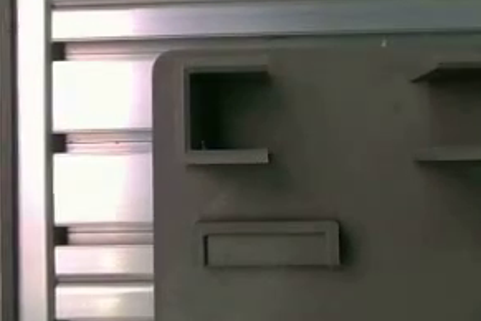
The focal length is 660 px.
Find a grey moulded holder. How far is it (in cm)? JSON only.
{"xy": [475, 93], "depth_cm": 26.2}
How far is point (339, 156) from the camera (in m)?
0.272
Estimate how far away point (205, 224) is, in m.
0.264
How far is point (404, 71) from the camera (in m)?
0.273
